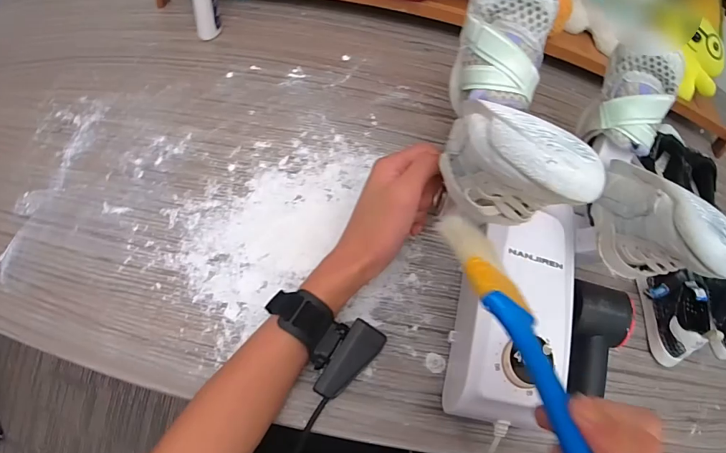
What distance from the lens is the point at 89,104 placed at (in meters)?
0.485

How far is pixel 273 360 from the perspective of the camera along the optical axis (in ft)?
1.036

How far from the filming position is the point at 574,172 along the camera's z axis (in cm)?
19.1

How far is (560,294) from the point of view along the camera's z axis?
1.156 feet

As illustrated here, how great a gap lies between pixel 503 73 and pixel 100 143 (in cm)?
44.6

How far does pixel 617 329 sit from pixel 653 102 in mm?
220

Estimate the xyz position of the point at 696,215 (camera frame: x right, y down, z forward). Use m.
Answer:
(0.198, -0.014, 0.207)

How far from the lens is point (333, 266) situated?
35.0cm

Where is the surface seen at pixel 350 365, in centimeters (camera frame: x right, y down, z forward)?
(-1.0, 11.0, 33.6)

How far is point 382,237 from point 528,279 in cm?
13.0

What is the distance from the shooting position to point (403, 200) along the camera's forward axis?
0.348m

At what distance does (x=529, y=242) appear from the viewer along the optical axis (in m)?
0.368

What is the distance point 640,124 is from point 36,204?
25.25 inches

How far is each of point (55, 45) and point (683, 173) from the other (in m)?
0.974

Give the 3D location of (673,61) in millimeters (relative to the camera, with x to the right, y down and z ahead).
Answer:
(273, -157, 300)

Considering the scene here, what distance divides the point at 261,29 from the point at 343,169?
0.276 metres

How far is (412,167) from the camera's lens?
0.359 metres

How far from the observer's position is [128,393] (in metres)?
1.001
